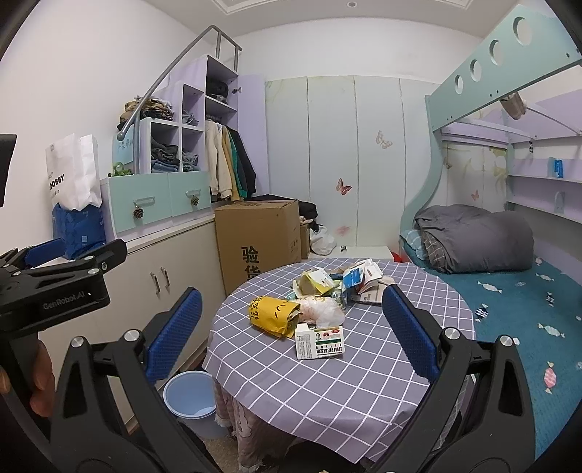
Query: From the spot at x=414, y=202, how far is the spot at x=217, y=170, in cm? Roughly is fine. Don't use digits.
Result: one hundred fifty centimetres
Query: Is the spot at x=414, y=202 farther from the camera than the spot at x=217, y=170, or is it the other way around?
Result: the spot at x=414, y=202
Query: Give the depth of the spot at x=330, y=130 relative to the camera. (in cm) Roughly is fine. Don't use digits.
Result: one hundred sixty-eight centimetres
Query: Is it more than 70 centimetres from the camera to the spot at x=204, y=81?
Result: yes
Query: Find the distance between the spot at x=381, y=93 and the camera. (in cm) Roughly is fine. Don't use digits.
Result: one hundred fifty-one centimetres
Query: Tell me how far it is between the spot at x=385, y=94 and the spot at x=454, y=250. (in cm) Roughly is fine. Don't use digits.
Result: one hundred thirty-two centimetres
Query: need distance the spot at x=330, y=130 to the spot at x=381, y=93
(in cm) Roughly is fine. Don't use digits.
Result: fifty-five centimetres
